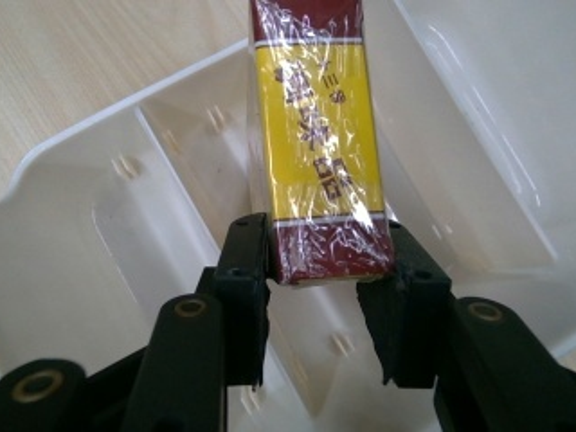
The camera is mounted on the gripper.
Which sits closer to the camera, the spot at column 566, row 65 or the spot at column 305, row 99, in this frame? The spot at column 305, row 99.
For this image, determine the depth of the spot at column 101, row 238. 18.9 cm.
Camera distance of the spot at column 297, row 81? 7.7 cm.
